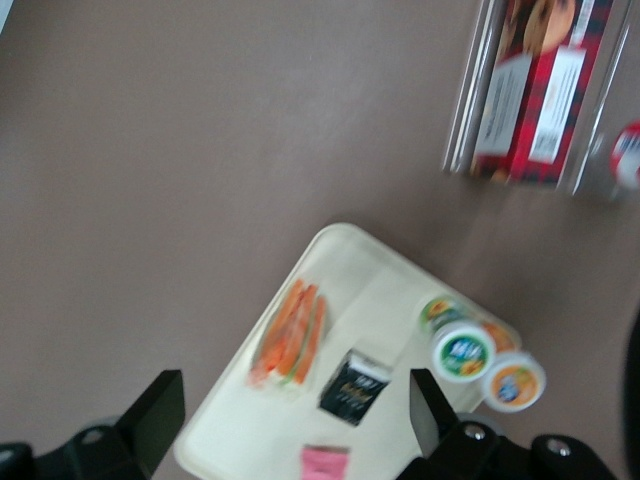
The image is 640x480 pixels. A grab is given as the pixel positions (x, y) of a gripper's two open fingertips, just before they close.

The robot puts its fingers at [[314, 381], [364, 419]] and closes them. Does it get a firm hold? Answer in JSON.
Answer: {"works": true}

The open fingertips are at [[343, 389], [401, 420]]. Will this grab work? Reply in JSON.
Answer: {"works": false, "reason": "finger_hits_object"}

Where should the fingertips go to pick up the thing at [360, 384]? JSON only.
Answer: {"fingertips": [[322, 367], [383, 394]]}

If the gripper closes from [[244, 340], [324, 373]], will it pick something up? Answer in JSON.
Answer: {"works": true}

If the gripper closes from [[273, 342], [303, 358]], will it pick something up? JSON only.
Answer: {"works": false, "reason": "too_narrow"}

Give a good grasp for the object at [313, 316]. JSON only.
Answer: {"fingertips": [[256, 335], [319, 365]]}

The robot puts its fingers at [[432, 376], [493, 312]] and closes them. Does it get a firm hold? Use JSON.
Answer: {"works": true}

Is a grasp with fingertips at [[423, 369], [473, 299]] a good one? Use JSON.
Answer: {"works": true}

